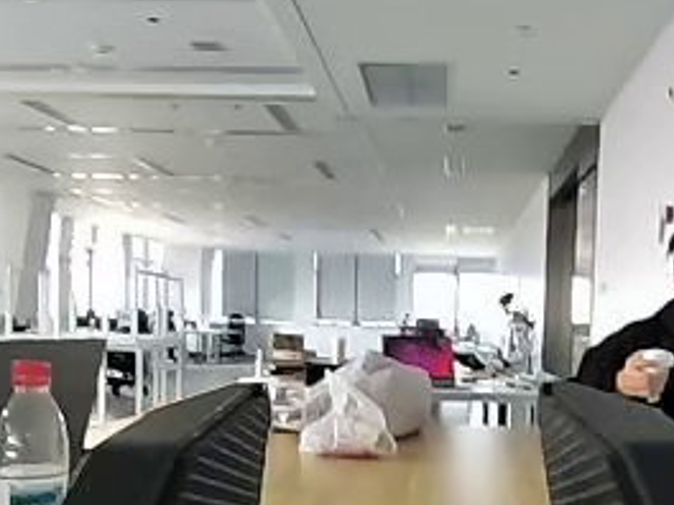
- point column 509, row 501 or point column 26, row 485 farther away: point column 509, row 501
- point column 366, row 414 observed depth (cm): 137.8
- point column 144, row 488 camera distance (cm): 6.7
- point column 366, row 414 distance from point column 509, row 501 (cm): 40.1
